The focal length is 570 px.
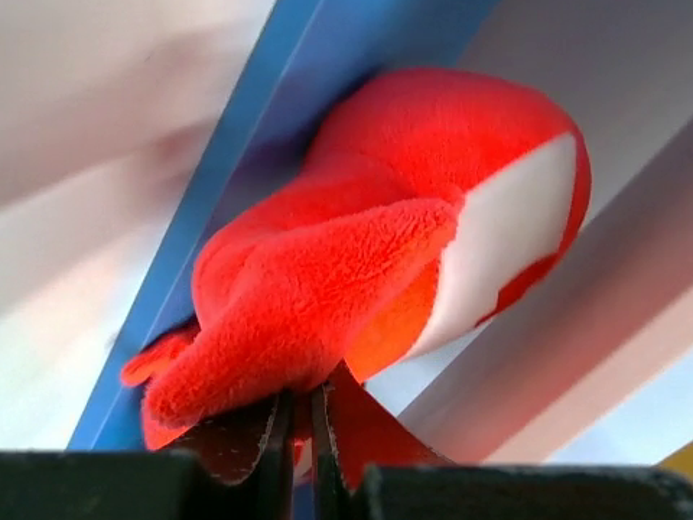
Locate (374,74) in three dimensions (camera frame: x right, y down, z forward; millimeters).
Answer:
(11, -72, 221)

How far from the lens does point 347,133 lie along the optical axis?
0.182 meters

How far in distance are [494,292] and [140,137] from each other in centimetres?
11.5

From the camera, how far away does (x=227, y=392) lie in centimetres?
9.5

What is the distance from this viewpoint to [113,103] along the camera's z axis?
0.133 m

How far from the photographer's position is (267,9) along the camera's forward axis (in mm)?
160

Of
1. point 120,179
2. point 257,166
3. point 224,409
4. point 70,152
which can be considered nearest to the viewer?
point 224,409

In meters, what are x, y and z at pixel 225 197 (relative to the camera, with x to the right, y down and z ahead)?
(-0.042, -0.022, 0.193)

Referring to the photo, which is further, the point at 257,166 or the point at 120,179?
the point at 257,166

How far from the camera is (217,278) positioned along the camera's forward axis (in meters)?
0.127

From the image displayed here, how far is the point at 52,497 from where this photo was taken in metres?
0.032

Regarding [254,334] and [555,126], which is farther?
[555,126]

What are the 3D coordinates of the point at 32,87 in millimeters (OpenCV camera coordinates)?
(-62, -34, 109)

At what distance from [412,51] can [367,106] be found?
6.7cm

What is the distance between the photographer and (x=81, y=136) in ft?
0.430

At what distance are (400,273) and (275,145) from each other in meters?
0.097

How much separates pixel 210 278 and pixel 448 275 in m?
0.069

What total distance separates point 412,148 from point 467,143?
0.051ft

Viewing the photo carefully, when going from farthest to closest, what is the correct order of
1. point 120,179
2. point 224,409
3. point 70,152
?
point 120,179, point 70,152, point 224,409

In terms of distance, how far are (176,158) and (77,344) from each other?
0.281ft

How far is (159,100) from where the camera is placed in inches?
5.81

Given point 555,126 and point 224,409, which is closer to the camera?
point 224,409

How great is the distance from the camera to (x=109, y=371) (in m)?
0.242
